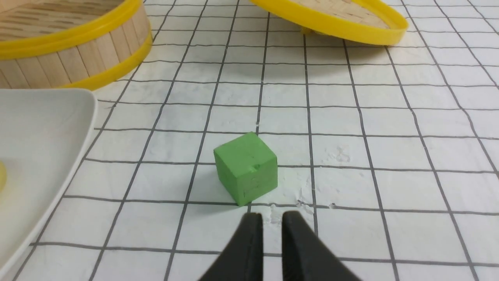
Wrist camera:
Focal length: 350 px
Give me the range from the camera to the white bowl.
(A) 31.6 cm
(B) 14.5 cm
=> A
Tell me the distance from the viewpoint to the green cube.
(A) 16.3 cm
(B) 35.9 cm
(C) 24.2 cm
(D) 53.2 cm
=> C
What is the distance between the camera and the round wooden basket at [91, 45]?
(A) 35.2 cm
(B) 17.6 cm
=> A
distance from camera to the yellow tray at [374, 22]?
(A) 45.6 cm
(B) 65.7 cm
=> A
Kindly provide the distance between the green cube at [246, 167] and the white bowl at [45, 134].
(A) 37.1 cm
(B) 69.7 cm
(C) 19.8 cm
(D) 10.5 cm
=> C
